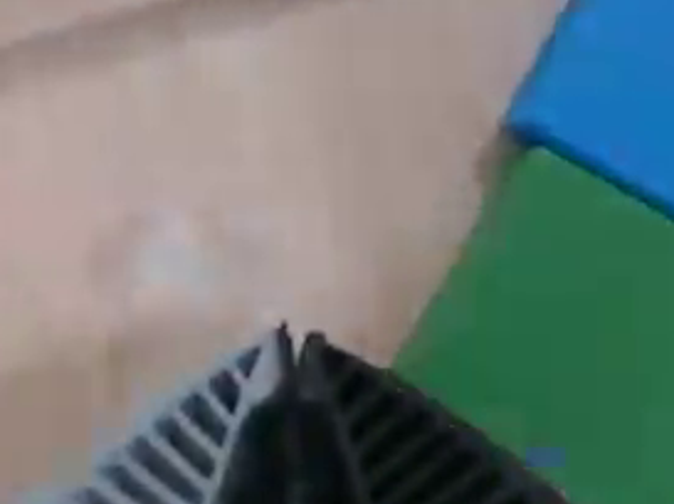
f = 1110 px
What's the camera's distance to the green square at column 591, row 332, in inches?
4.8 inches
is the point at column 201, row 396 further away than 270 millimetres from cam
no
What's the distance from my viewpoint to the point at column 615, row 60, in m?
0.121 metres
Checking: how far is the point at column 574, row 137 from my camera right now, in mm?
121 millimetres
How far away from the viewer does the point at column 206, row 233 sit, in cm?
12.6 centimetres
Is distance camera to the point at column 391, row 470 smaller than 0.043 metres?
no
